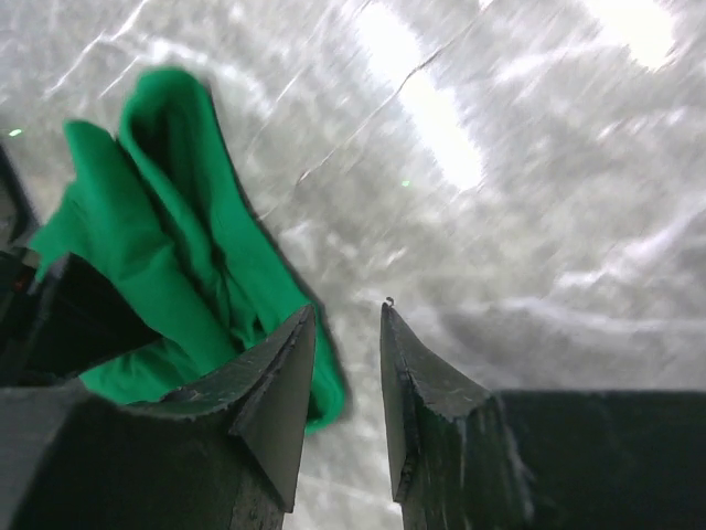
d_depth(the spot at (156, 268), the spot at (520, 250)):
3 in.
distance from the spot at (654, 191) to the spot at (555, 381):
3 in.
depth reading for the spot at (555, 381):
6 in.
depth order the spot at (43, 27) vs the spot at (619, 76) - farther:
The spot at (43, 27).
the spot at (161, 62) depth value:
9 in.
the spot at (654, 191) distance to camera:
5 in.
